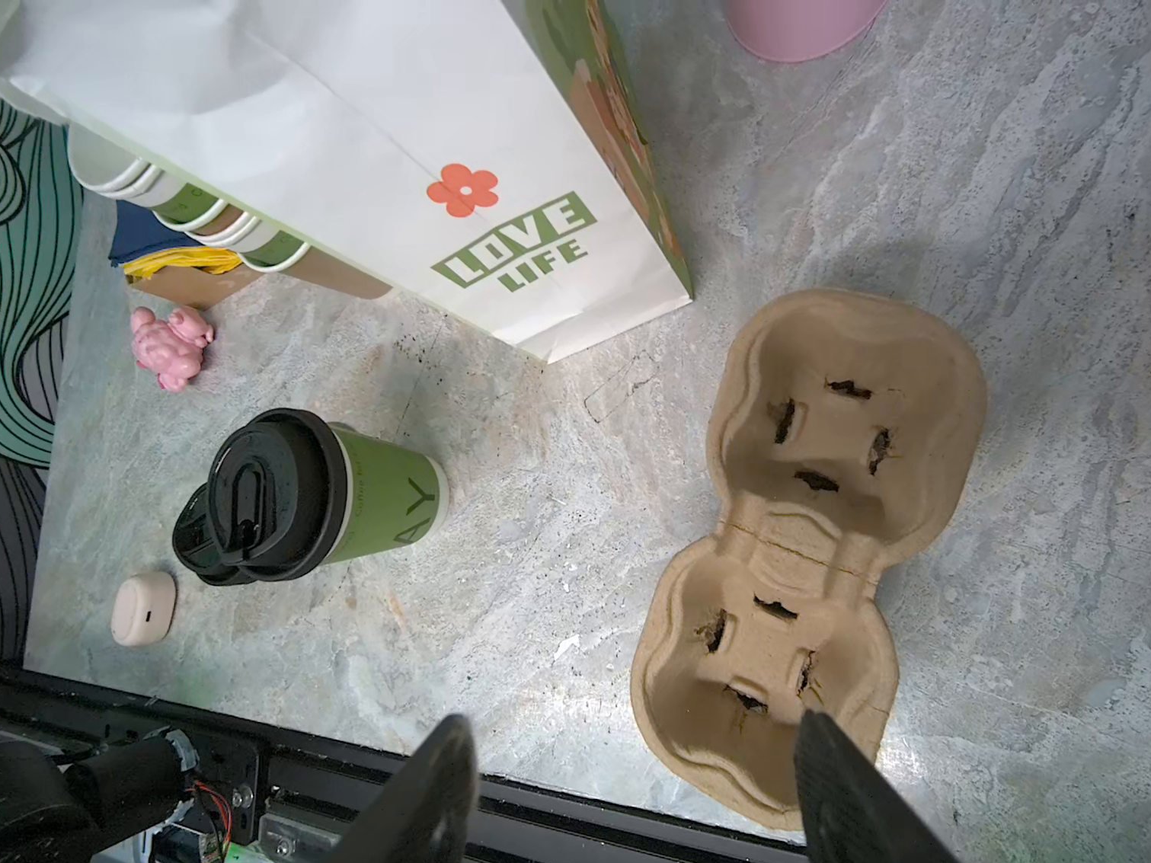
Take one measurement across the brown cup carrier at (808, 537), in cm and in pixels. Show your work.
Real span ≈ 21.3 cm
Endpoints: (726, 805), (883, 298)
Apparent span = √((883 − 726)² + (805 − 298)²) = 531 px
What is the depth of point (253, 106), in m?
0.142
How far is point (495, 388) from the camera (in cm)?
37.2
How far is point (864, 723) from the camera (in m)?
0.206
